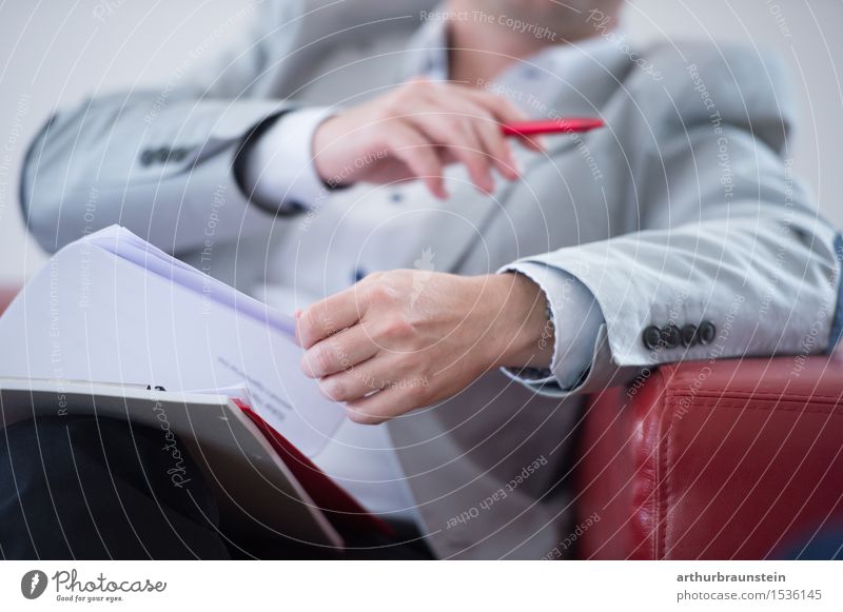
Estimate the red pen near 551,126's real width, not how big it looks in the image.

9 millimeters

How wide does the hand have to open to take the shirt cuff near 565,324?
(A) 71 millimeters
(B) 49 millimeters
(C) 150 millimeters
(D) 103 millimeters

(A) 71 millimeters

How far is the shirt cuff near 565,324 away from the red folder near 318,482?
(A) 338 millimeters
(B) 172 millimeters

(B) 172 millimeters

